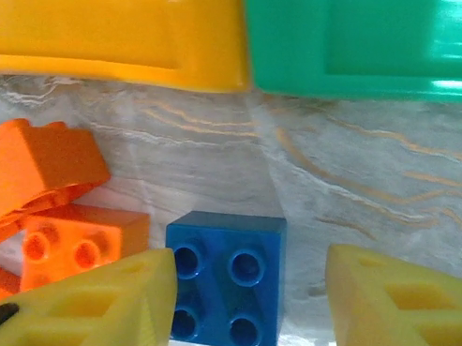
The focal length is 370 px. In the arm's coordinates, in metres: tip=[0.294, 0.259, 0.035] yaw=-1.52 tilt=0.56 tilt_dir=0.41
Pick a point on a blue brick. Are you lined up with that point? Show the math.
Blue brick: pixel (229, 254)
Spot straight below the gripper: (253, 263)
Gap right in the picture ≈ -0.007 m
Gap up in the picture ≈ 0.002 m
Picture right, in the arm's axes = (cos(yaw), sin(yaw)) = (cos(-1.52), sin(-1.52)) = (0.051, -0.999)
Picture up, in the arm's axes = (-sin(yaw), cos(yaw)) = (0.999, 0.051)
Move = gap right × picture right + gap up × picture up = -0.007 × (0.051, -0.999) + 0.002 × (0.999, 0.051) = (0.002, 0.007) m
New position = tip + move = (0.294, 0.259) + (0.002, 0.007) = (0.296, 0.266) m
Length of the move = √(0.002² + 0.007²) = 0.007 m
Lined up (within 0.02 m)? 0.007 < 0.02, so yes
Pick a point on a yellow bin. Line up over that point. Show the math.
Yellow bin: pixel (43, 1)
Spot straight below the gripper: (253, 263)
Gap right in the picture ≈ -0.041 m
Gap up in the picture ≈ 0.064 m
Picture right, in the arm's axes = (cos(yaw), sin(yaw)) = (cos(-1.52), sin(-1.52)) = (0.051, -0.999)
Picture up, in the arm's axes = (-sin(yaw), cos(yaw)) = (0.999, 0.051)
Move = gap right × picture right + gap up × picture up = -0.041 × (0.051, -0.999) + 0.064 × (0.999, 0.051) = (0.062, 0.044) m
New position = tip + move = (0.294, 0.259) + (0.062, 0.044) = (0.356, 0.303) m
Length of the move = √(0.062² + 0.044²) = 0.076 m
Lined up to begin with (within 0.02 m)? 0.076 ≥ 0.02, so no
